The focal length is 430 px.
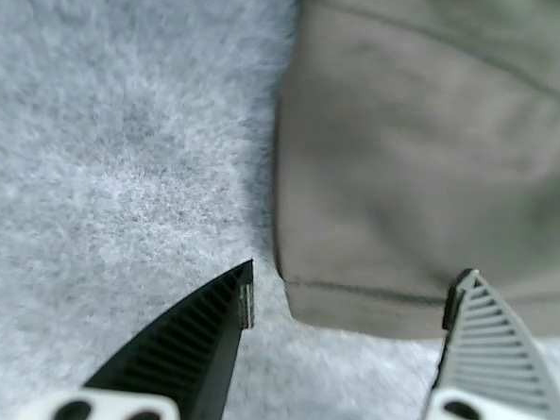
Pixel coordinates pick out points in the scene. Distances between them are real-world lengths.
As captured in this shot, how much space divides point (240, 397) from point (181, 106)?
0.454 ft

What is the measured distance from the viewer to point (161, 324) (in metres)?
0.097

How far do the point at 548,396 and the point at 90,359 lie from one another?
171 millimetres

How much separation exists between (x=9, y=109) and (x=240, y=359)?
0.129 meters

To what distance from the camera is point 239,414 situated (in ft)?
0.669

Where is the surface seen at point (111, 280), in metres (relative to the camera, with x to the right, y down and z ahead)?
(-0.063, 0.027, 0.161)

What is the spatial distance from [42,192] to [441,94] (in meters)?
0.129

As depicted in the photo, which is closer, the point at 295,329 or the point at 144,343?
the point at 144,343

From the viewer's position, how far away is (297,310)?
0.558ft

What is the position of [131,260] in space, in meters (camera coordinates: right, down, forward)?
(-0.054, 0.019, 0.156)

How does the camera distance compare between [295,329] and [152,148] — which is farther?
[295,329]

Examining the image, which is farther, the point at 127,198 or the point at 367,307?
the point at 367,307

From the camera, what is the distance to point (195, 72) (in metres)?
0.122

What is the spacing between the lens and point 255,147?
135 millimetres

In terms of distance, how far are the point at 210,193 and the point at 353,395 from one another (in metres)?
0.125

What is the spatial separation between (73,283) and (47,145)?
0.056 metres

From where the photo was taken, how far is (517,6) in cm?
11.6

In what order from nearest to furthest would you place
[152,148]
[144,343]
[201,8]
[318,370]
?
1. [144,343]
2. [201,8]
3. [152,148]
4. [318,370]

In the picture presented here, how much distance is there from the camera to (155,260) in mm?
156

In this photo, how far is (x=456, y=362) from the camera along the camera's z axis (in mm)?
86

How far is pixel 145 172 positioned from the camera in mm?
138

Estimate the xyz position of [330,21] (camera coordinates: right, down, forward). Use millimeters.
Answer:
(14, -51, 117)

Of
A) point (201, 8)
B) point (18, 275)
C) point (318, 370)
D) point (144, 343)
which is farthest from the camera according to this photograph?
point (318, 370)
